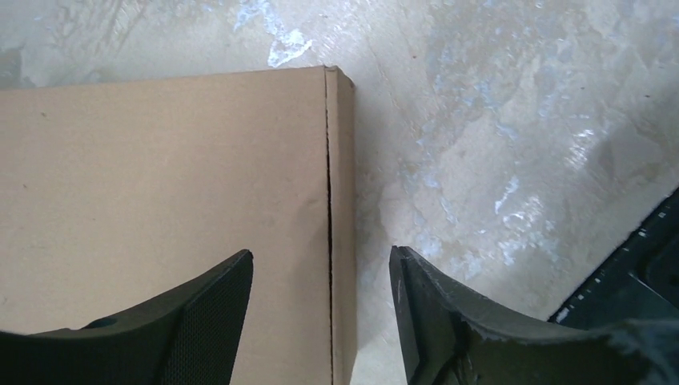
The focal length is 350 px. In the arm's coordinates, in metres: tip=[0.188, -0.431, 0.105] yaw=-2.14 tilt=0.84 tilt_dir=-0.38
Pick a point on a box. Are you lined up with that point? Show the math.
Box: pixel (170, 172)
Going straight down, the gripper lands at: (341, 240)
Offset right in the image ≈ -0.096 m
Offset up in the image ≈ 0.035 m
Image right, in the arm's axes = (cos(yaw), sin(yaw)) = (cos(-2.14), sin(-2.14)) = (-0.539, -0.842)
Image up, in the arm's axes = (-sin(yaw), cos(yaw)) = (0.842, -0.539)
Move = offset right × image right + offset up × image up = -0.096 × (-0.539, -0.842) + 0.035 × (0.842, -0.539) = (0.081, 0.062) m
Goal = tip + move = (0.188, -0.431) + (0.081, 0.062) = (0.269, -0.369) m
Distance to move = √(0.081² + 0.062²) = 0.102 m
Lined up (within 0.02 m)? 0.102 ≥ 0.02, so no
